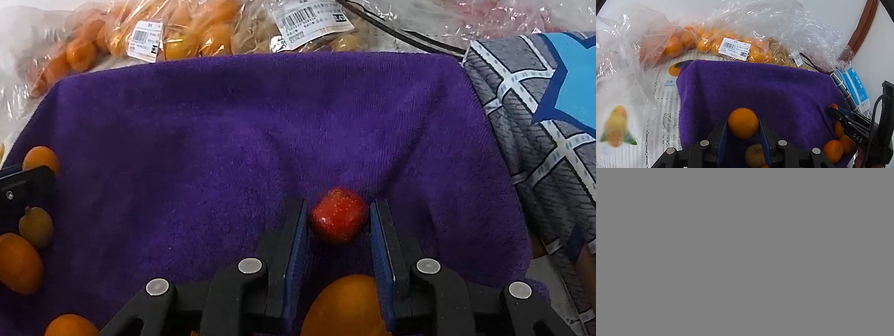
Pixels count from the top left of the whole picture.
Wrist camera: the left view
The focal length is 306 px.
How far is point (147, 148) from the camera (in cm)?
17.1
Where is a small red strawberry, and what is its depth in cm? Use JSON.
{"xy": [337, 215], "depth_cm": 11.3}
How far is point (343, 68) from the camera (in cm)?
16.8
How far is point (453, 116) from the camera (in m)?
0.146
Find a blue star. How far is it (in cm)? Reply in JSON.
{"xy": [581, 110], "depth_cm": 12.3}
